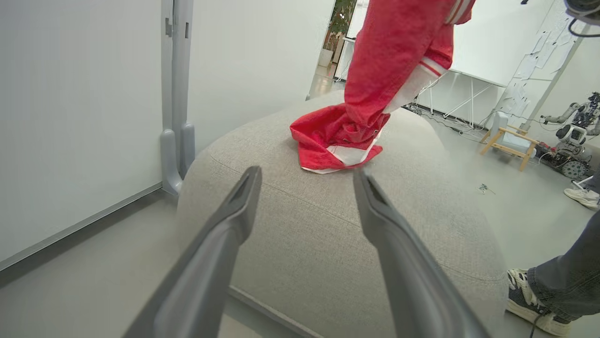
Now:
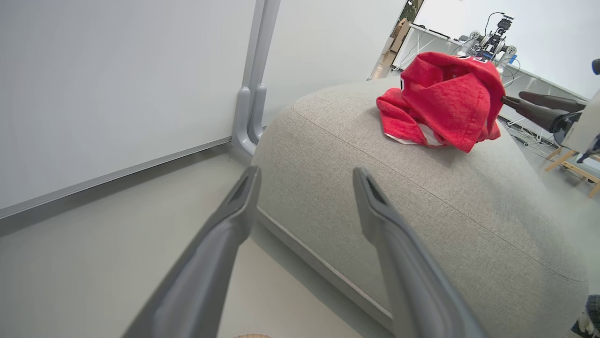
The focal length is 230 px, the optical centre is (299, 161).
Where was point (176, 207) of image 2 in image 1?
[103, 275]
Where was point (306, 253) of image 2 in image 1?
[249, 299]
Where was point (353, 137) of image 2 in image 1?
[269, 176]
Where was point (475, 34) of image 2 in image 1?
hidden
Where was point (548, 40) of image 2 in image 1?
[462, 39]
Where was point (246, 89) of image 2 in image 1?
[169, 131]
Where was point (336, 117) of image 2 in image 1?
[252, 156]
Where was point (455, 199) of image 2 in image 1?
hidden
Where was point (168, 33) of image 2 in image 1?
[59, 93]
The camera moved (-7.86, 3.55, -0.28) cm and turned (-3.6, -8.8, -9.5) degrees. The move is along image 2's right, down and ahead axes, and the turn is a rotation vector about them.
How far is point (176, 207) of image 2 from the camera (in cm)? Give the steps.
In image 1: (103, 275)
Lens distortion: too large to triangulate
Depth by eye ≈ 53.9 cm
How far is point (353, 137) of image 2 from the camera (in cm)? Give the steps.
In image 1: (269, 176)
Lens distortion: small
Corrected for the turn = (269, 176) rotated by (3.6, 8.8, 9.5) degrees = (304, 159)
Parallax in x = 304 - 353 = -49 px
Pixels from centre = 304 - 299 = 5 px
Depth = (focal length · move right - pixels from centre · move ahead) / parallax = (230 · (-7.86) - 5 · (-0.28)) / (-49) = (-1807.8 - (-1.4)) / (-49) = -1806.4 / (-49) = 36.9 cm
